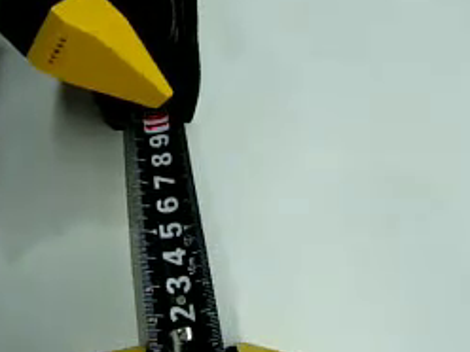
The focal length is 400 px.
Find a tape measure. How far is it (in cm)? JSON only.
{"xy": [173, 275], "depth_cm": 11.5}
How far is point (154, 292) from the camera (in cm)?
11.3
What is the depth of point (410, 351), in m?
0.116
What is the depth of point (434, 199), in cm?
14.6
